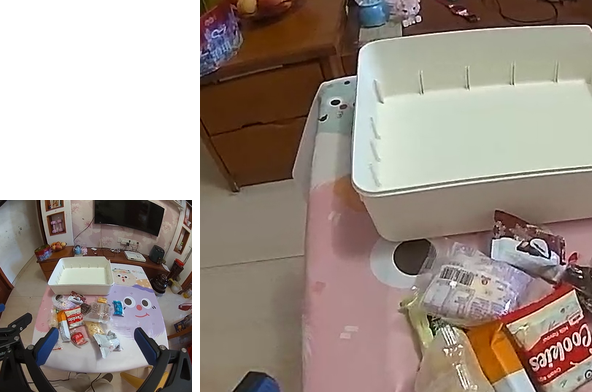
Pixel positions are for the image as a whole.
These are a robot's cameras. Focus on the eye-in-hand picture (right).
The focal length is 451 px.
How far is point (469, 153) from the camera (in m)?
0.498
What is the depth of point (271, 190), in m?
1.361
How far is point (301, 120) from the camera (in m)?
1.176
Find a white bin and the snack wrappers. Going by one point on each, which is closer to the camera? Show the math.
White bin: pixel (504, 122), depth ≈ 52.4 cm
Snack wrappers: pixel (577, 342), depth ≈ 34.2 cm
Comparison: 34.2 < 52.4
Answer: snack wrappers
